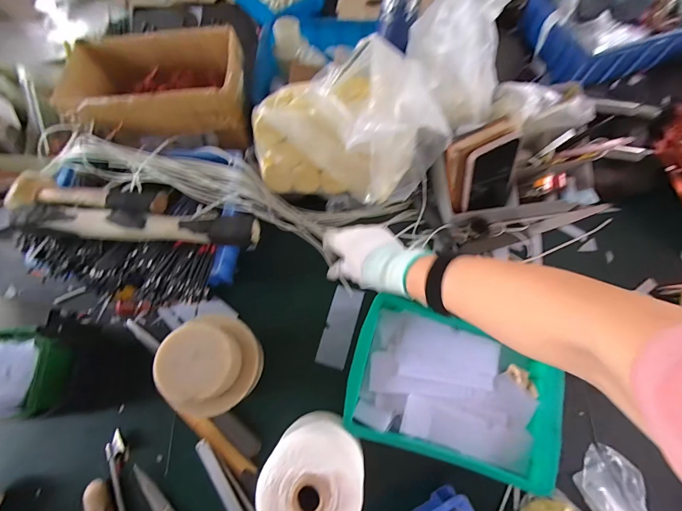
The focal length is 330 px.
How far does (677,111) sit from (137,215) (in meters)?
0.895

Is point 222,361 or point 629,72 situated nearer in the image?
point 222,361

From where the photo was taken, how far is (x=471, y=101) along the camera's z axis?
0.445m

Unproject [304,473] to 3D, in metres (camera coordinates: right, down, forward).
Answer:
(-0.033, 0.199, 0.297)

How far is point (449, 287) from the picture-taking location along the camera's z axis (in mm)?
326

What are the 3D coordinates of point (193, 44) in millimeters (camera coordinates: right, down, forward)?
(-244, -349, 540)

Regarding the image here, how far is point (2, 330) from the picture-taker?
0.371 meters

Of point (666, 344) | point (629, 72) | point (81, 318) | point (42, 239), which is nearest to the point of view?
point (666, 344)

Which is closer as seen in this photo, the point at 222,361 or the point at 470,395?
the point at 222,361

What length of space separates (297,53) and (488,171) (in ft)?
1.490

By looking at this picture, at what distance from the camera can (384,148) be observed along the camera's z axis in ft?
1.452

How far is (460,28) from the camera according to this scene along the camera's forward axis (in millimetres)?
405

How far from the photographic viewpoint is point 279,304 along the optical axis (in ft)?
1.744

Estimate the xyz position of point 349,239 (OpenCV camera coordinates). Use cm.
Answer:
(1.2, -2.2, 44.2)

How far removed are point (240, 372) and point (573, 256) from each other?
0.525m

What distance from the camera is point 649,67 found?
0.644m

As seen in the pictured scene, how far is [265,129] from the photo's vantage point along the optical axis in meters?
0.474

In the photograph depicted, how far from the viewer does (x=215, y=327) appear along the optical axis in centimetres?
35.4

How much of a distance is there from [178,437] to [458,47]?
63.9cm

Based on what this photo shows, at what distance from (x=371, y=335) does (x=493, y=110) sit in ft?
1.208

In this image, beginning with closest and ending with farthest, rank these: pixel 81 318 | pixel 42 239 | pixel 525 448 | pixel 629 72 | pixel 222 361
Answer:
pixel 222 361 < pixel 525 448 < pixel 42 239 < pixel 81 318 < pixel 629 72

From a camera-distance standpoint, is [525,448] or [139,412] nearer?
[525,448]

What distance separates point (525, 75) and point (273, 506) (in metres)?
0.829
